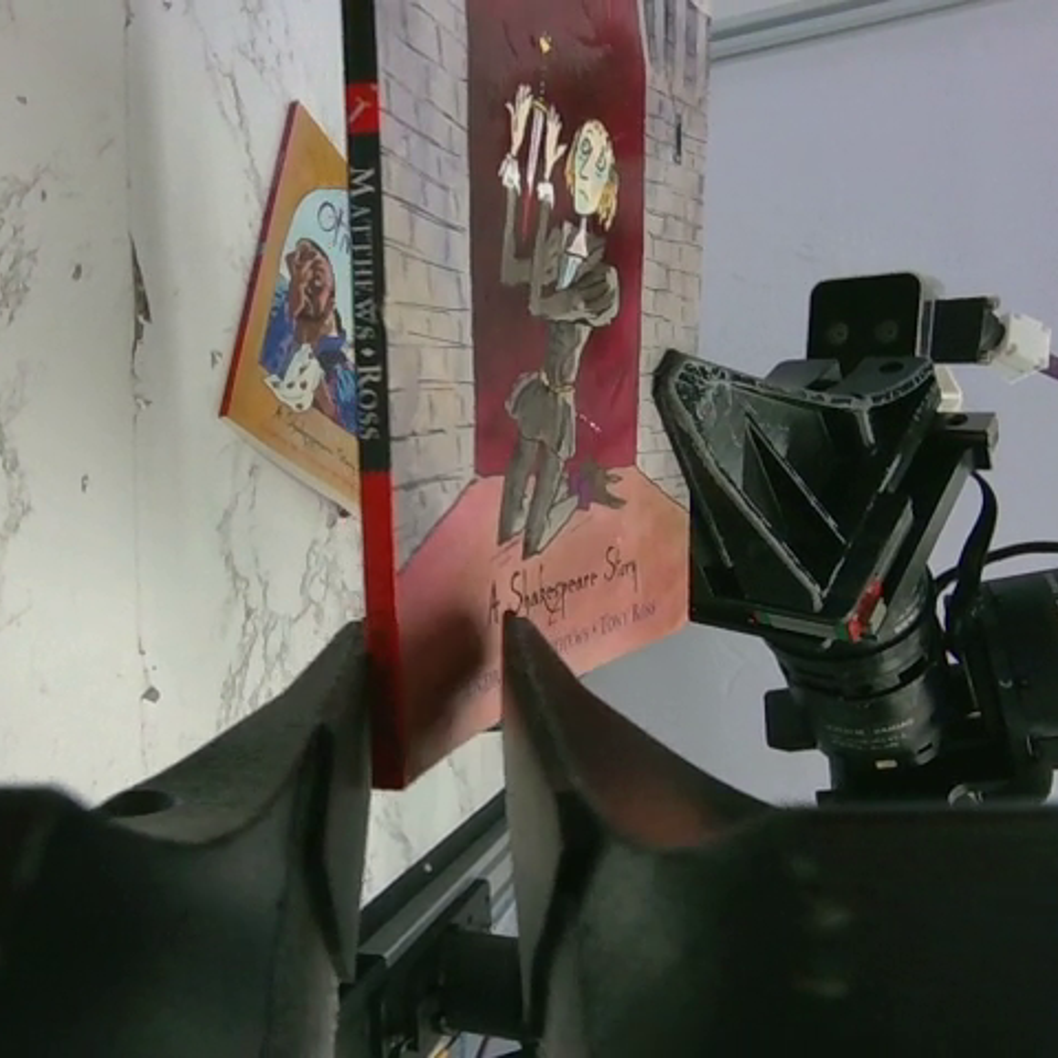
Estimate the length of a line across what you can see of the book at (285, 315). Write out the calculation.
True size ≈ 17.4 cm
Opposite edges: (281, 144), (290, 470)
Size in pixels = √((290 - 281)² + (470 - 144)²) = 326 px
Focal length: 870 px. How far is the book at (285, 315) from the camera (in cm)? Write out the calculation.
Depth = focal length · true size / size in pixels = 870 · 17.4 / 326 = 46.4 cm
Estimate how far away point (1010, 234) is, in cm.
74.1
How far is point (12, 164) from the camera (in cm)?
29.2
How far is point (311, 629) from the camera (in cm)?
46.7
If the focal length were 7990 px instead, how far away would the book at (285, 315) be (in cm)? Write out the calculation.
Depth = focal length · true size / size in pixels = 7990 · 17.4 / 326 = 426.5 cm
